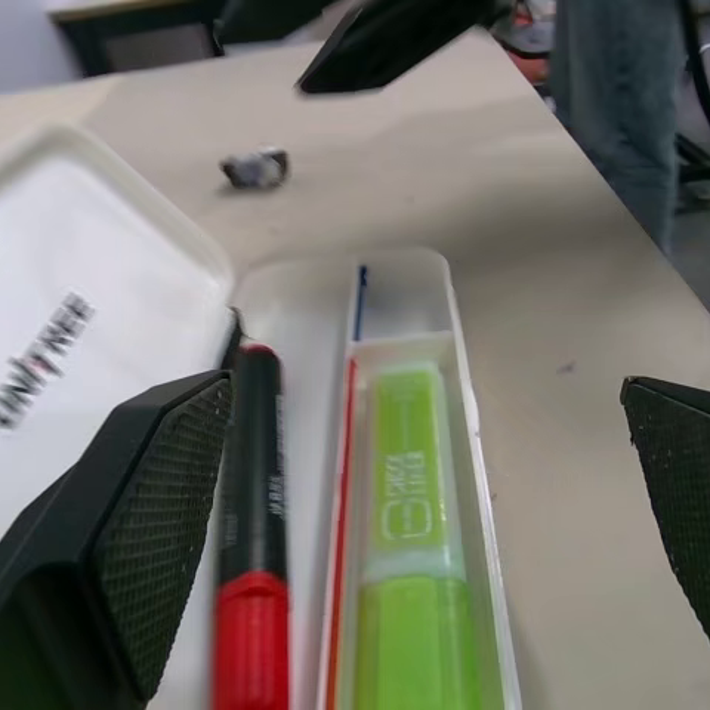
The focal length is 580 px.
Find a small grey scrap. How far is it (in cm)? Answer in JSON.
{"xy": [255, 167], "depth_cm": 34.1}
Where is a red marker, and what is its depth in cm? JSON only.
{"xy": [252, 564], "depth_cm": 14.9}
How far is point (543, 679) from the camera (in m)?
0.124
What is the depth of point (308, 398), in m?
0.208
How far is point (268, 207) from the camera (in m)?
0.333
